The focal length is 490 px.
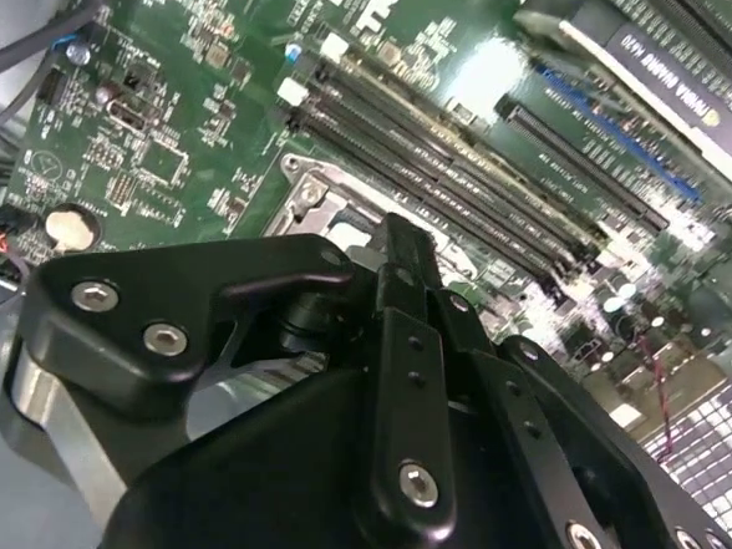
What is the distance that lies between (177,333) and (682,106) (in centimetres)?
13.5

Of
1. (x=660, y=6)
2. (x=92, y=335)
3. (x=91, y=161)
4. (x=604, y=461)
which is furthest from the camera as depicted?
(x=91, y=161)

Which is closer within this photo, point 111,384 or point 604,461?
point 111,384

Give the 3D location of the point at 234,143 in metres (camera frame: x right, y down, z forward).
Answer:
(-0.055, -0.054, 0.204)

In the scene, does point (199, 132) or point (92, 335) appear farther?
point (199, 132)

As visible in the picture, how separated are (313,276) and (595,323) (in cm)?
19.7

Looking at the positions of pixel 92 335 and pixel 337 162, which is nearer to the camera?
pixel 92 335

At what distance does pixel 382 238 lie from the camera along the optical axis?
0.148 metres

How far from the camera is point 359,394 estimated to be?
0.274 ft

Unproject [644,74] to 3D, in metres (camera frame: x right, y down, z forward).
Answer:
(0.071, -0.051, 0.123)

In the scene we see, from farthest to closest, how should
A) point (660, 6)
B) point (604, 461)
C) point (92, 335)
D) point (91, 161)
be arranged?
point (91, 161), point (660, 6), point (604, 461), point (92, 335)

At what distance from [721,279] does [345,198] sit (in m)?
0.181

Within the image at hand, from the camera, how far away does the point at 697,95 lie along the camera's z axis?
0.126 meters

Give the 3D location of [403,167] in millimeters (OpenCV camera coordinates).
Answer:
(16, -45, 206)

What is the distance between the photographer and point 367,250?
5.56 inches

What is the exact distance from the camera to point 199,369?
7.2 centimetres

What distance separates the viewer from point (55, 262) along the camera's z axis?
74 mm

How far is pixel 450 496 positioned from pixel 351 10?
17.0cm

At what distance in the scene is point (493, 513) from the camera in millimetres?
72

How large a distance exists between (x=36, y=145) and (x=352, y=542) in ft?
0.708

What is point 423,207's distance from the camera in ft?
0.708

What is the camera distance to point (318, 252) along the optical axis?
0.112 m

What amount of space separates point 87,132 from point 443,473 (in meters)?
0.202
